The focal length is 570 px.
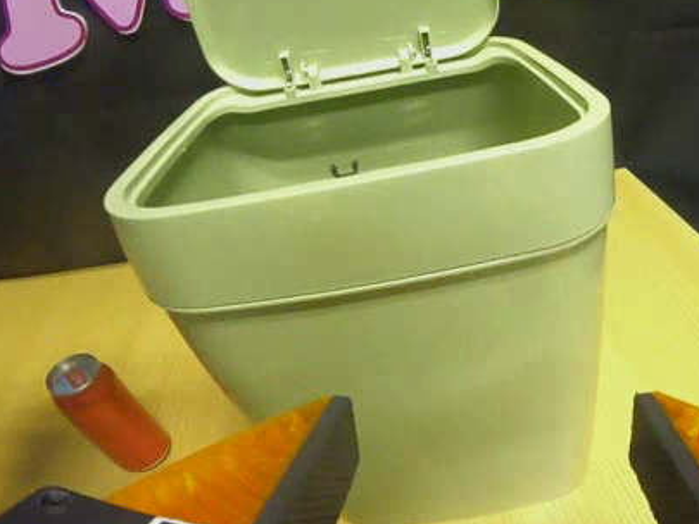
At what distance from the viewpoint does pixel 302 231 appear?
0.179 meters

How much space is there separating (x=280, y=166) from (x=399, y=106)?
100 mm

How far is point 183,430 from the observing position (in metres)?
0.473

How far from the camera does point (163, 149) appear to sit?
255 millimetres

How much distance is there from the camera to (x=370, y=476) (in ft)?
0.938

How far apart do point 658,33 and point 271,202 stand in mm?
547

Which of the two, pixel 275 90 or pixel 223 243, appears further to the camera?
pixel 275 90

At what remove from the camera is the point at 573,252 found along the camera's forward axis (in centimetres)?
18.9

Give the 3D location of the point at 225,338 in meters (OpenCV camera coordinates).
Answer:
(-0.050, 0.035, 0.213)

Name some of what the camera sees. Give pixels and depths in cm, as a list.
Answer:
- red pop can (107,411): 38.8 cm

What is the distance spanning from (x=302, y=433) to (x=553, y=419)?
16.8 cm

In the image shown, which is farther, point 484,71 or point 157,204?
point 484,71

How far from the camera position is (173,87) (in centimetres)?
52.8

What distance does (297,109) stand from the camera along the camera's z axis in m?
0.344

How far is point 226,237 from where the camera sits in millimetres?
181

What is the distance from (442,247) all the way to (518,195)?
32mm

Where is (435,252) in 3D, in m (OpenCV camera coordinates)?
(0.029, -0.003, 0.183)

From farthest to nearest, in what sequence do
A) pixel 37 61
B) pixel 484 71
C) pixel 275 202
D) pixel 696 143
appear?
pixel 696 143, pixel 37 61, pixel 484 71, pixel 275 202
